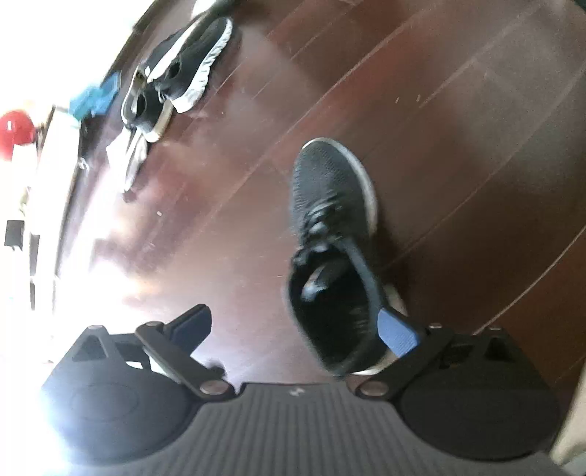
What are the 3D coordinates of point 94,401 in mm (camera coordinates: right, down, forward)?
(-45, 35, 44)

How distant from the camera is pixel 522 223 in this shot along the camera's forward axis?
169mm

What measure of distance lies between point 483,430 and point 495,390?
14mm

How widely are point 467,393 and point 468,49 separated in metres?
0.329

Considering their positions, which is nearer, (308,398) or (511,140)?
(308,398)

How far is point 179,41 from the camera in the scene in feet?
1.462

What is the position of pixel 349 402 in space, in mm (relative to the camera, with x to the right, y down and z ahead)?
(13, 33, 52)

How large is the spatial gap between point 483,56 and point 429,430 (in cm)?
33.5

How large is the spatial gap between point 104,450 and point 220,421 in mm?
26

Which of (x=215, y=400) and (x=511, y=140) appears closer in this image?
(x=215, y=400)

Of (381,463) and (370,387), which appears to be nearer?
(381,463)

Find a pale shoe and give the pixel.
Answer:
(130, 157)

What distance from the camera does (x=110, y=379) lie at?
0.175 ft

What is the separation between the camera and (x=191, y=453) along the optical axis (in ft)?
0.121

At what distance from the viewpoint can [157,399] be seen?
5.0cm

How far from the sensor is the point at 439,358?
0.069m

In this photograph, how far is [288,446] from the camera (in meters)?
0.040

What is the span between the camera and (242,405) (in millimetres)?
52
